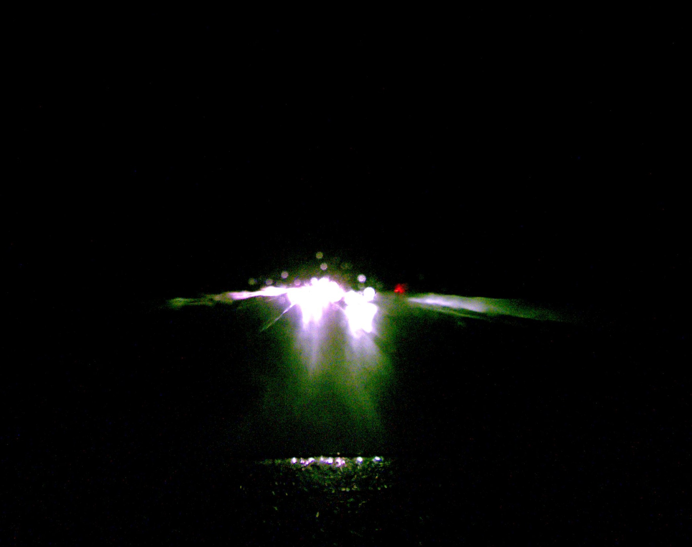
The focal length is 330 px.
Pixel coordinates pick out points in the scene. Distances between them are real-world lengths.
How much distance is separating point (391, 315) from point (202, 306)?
54.5 ft

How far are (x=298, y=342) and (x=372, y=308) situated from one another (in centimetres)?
1364

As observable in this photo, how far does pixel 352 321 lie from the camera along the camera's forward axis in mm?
14704

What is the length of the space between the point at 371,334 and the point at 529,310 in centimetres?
529

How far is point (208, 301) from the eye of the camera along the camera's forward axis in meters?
27.2

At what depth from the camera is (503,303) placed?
43.0 ft

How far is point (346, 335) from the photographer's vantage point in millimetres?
10857

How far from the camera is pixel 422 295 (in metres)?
22.4

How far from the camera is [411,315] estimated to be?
1747cm

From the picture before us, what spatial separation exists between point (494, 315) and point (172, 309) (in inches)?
711

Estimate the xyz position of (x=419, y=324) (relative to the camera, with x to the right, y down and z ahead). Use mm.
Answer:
(2891, 2023, 13330)

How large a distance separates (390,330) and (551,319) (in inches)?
186

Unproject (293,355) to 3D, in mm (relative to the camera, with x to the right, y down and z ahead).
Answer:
(-1253, 1990, 7734)

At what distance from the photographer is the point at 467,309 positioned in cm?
1575

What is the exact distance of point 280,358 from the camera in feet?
24.4

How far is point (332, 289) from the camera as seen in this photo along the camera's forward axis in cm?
7559

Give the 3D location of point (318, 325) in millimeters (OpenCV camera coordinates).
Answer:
(-1161, 2171, 13648)

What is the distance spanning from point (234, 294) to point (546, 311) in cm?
3144
